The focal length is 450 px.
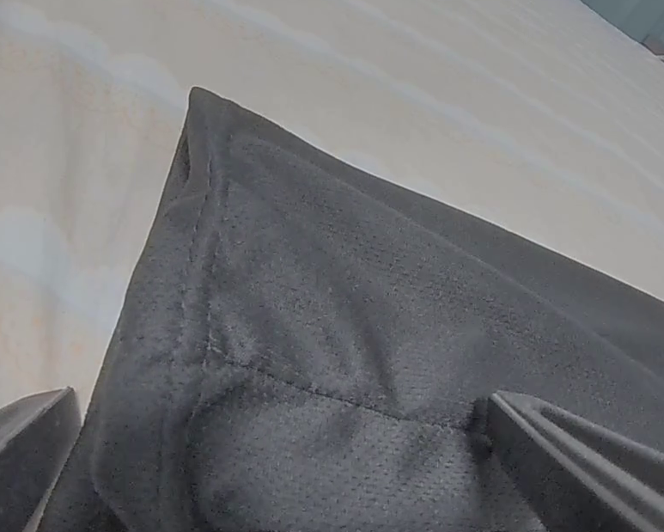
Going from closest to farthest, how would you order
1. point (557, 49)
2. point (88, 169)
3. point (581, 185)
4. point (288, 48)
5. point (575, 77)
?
1. point (88, 169)
2. point (288, 48)
3. point (581, 185)
4. point (575, 77)
5. point (557, 49)

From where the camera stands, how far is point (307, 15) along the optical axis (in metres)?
0.21

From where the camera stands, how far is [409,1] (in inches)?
11.78

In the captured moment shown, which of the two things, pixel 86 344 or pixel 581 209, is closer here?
pixel 86 344

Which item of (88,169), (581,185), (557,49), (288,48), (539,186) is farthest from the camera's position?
(557,49)

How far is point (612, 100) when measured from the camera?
0.43 m

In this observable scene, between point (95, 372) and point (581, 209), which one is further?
point (581, 209)

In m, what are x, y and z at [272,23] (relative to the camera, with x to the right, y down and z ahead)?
(-0.027, -0.115, 0.192)

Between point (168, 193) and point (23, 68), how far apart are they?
0.208 feet

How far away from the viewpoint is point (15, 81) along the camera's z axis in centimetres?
10.4

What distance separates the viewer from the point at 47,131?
4.02 inches

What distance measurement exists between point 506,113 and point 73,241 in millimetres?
251

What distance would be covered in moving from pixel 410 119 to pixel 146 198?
133 millimetres

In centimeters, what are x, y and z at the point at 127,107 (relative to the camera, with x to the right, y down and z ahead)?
(-6.2, -4.7, 12.0)

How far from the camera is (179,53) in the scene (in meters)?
0.15

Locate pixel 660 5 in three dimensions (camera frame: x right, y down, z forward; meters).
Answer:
(1.249, -0.886, 1.271)

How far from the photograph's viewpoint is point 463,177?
0.631ft

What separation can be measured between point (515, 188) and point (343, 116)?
0.10 meters

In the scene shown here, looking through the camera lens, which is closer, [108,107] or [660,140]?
[108,107]

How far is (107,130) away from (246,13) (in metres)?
0.11

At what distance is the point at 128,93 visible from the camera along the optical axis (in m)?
0.12

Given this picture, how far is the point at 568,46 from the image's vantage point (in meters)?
0.49

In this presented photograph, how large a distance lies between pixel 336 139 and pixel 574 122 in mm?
244
